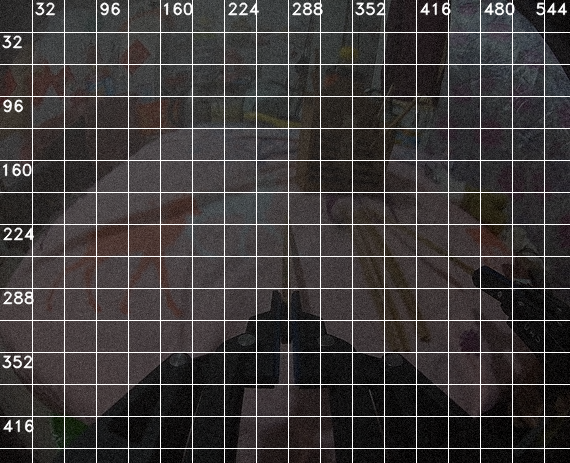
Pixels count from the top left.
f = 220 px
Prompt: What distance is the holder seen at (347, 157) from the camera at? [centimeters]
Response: 30.9 cm.

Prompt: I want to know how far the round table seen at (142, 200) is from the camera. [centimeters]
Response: 27.7 cm.

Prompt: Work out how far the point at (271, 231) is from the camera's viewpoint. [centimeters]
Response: 25.4 cm.

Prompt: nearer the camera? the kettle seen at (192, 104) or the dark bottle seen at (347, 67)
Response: The dark bottle.

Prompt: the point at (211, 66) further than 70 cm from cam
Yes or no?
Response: Yes.

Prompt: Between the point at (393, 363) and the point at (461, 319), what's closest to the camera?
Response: The point at (393, 363).

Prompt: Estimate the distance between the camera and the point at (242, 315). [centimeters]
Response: 16.5 cm.

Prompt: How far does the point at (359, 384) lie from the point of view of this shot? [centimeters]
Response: 5.0 cm.

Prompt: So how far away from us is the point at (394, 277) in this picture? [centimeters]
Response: 21.4 cm.

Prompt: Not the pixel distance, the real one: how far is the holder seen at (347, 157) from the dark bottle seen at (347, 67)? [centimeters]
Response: 17.8 cm.

